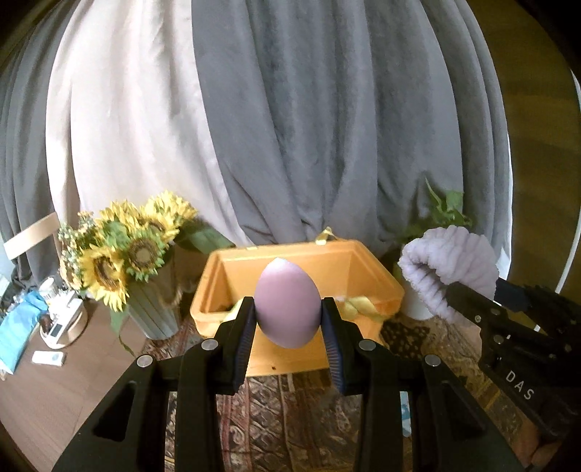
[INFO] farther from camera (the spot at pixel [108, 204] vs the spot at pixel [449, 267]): The spot at pixel [108, 204].
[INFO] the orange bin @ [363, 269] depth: 0.385 m.
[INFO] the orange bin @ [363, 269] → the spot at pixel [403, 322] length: 0.165 m.
